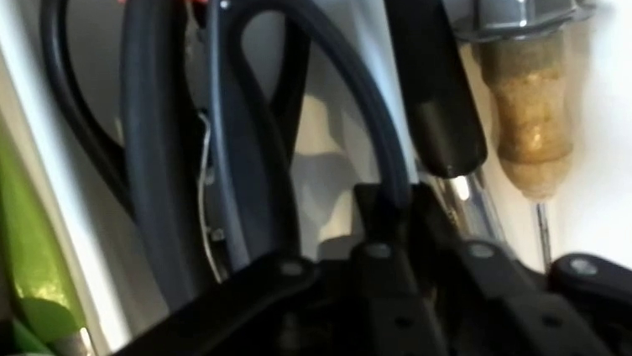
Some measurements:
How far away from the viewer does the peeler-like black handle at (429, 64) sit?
The peeler-like black handle at (429, 64) has a depth from the camera of 0.209 metres.
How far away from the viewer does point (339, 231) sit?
Point (339, 231) has a depth from the camera of 0.214 metres.
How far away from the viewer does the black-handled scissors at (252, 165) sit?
The black-handled scissors at (252, 165) has a depth from the camera of 0.150 metres.
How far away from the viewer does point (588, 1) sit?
Point (588, 1) has a depth from the camera of 0.213 metres.
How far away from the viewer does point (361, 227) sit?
Point (361, 227) has a depth from the camera of 0.148 metres.
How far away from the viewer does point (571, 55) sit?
Point (571, 55) has a depth from the camera of 0.225 metres.
